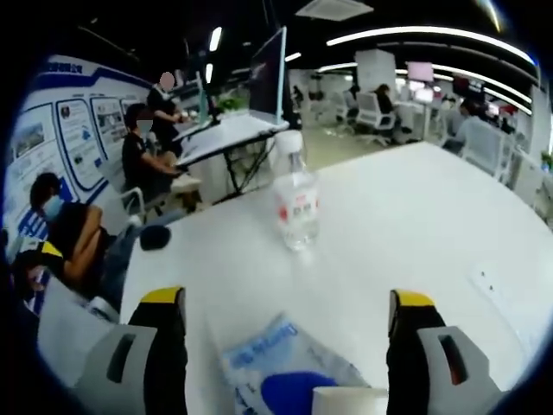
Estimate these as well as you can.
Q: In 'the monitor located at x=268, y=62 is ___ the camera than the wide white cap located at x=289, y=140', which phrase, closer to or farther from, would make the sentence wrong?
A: closer to
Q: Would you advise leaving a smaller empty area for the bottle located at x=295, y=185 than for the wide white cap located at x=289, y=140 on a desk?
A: no
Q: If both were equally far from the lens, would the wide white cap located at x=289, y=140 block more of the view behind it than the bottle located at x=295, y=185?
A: no
